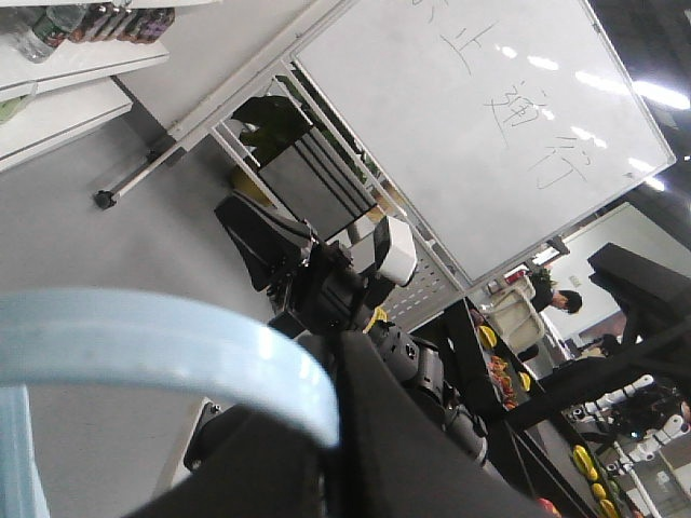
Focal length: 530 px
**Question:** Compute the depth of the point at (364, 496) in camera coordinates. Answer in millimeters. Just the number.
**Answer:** 68

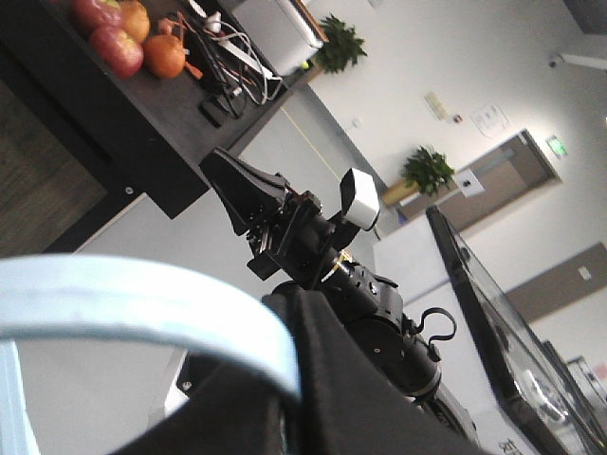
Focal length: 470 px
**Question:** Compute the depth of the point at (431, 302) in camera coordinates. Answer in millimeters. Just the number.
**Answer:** 2470

